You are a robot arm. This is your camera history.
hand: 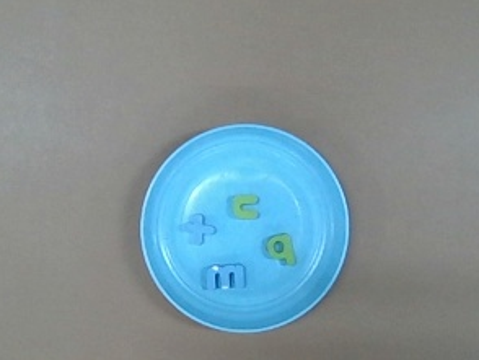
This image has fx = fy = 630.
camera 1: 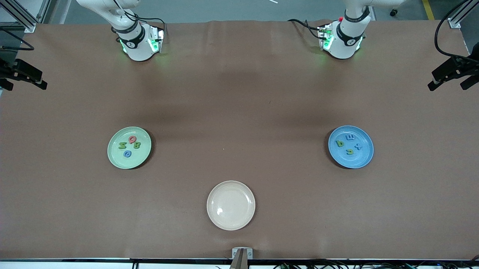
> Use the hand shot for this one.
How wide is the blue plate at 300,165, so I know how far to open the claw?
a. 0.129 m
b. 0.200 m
b
